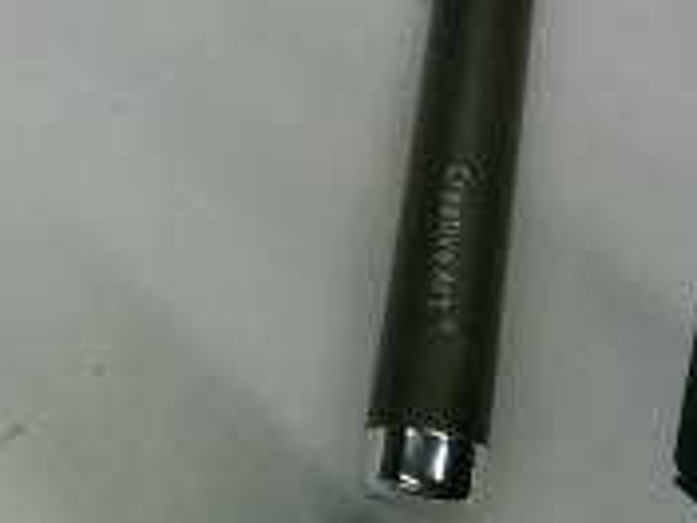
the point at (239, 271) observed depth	0.157 meters
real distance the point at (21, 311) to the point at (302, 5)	0.082 meters
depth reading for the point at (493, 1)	0.160 meters
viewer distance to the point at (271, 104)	0.168 meters
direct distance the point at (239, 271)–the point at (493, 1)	0.067 meters
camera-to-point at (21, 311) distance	0.152 meters
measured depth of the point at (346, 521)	0.145 meters
